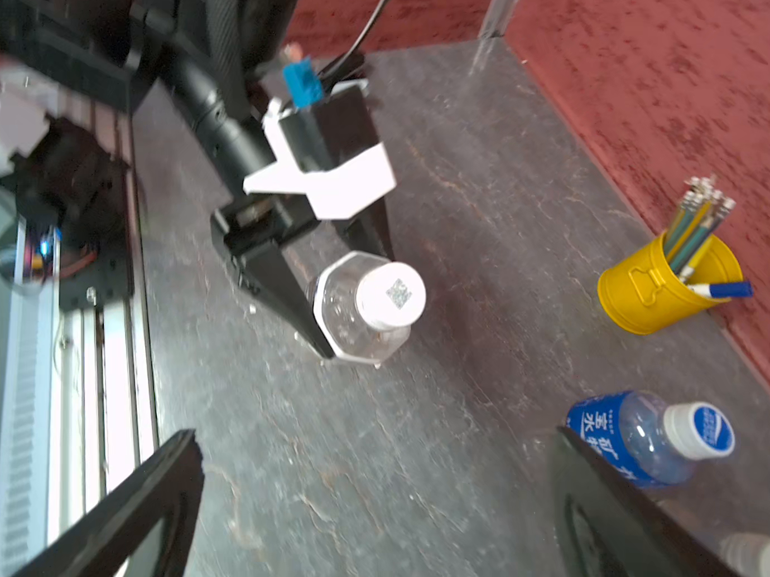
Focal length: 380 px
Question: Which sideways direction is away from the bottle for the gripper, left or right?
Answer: left

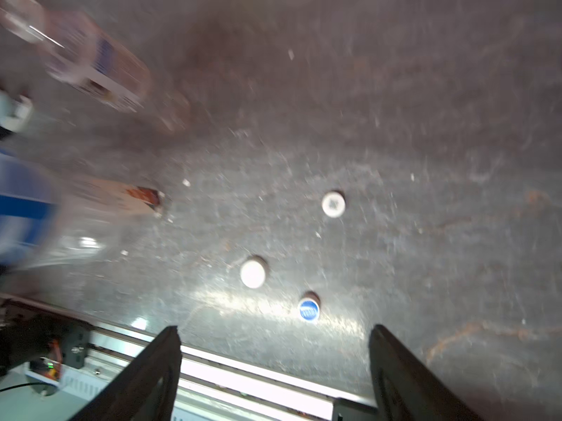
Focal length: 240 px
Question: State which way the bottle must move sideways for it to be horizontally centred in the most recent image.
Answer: right

